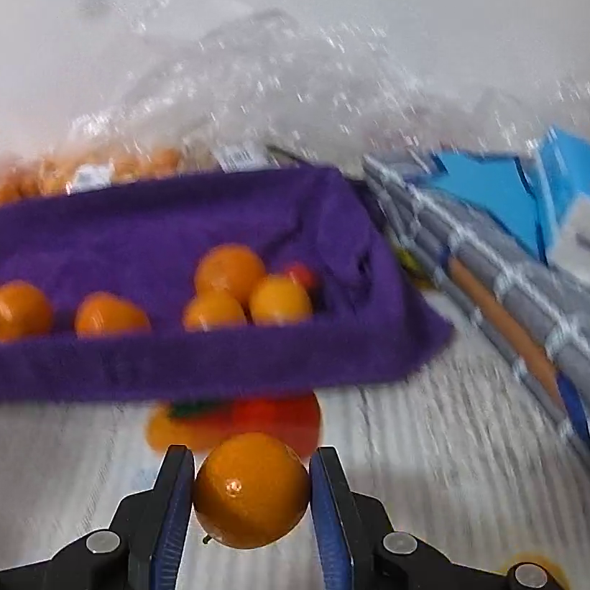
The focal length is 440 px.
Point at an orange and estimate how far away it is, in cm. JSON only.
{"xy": [252, 488], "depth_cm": 10.6}
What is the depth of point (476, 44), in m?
0.37
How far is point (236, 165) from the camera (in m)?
0.37
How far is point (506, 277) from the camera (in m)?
0.20
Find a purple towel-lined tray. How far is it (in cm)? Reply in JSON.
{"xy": [136, 241], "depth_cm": 34.0}
